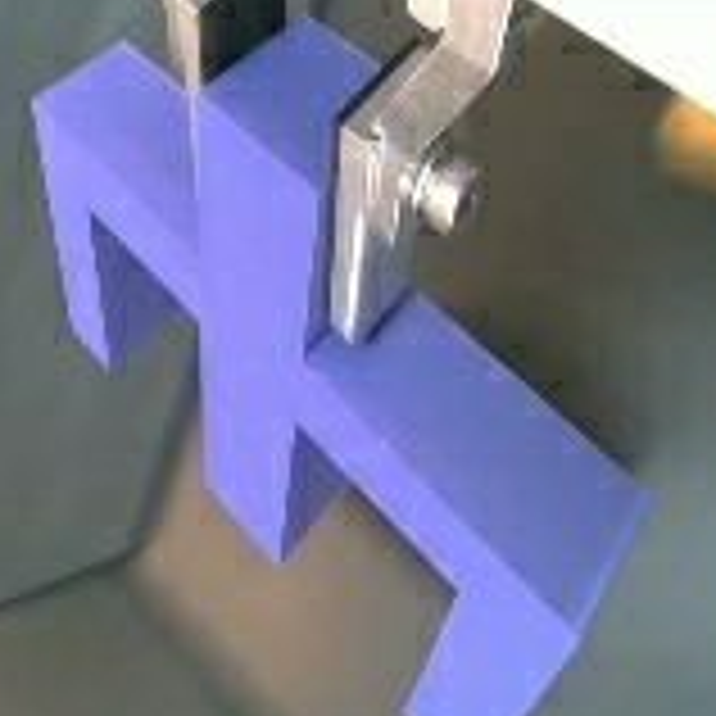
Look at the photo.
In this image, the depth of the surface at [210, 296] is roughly 158mm.
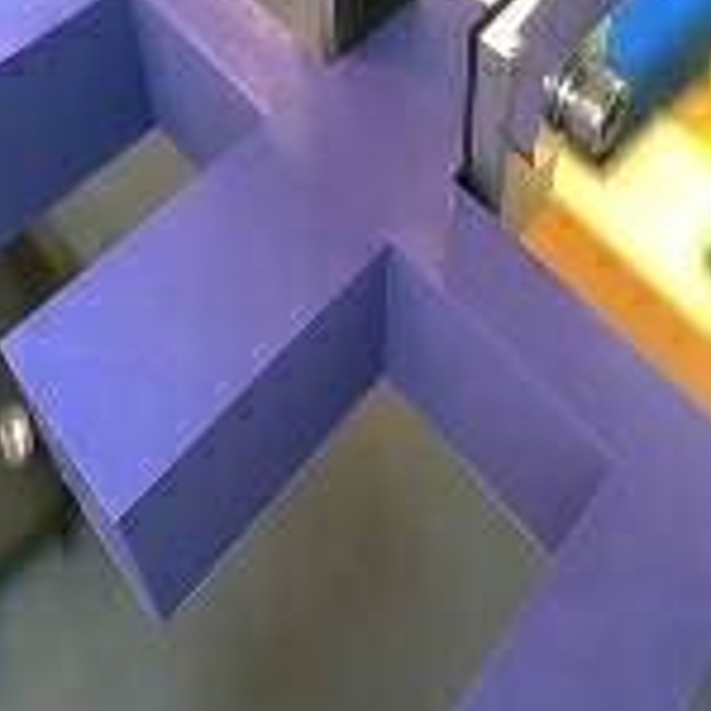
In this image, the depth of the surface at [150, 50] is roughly 163mm.
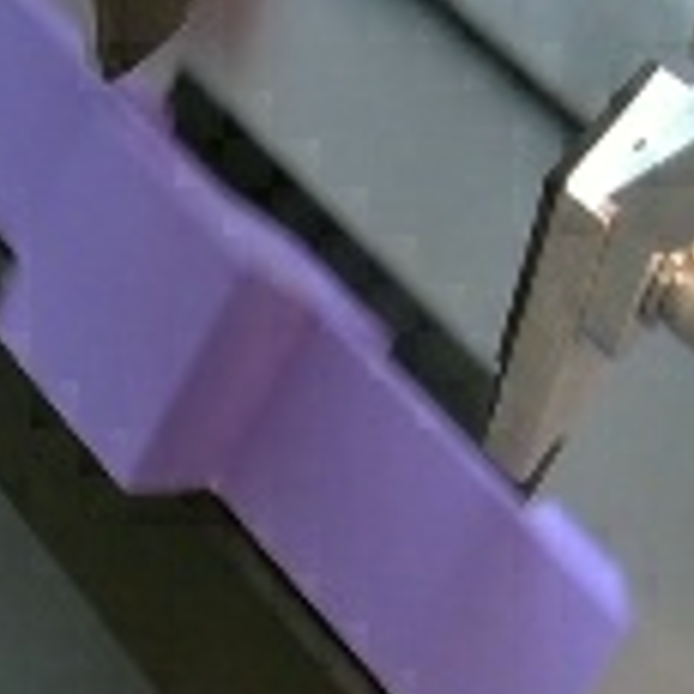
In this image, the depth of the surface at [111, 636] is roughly 198mm.
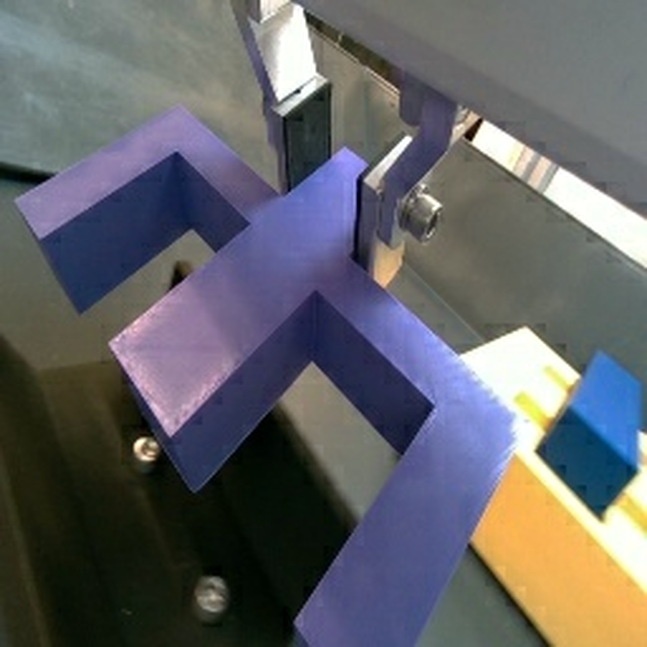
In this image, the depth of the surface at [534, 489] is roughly 201mm.
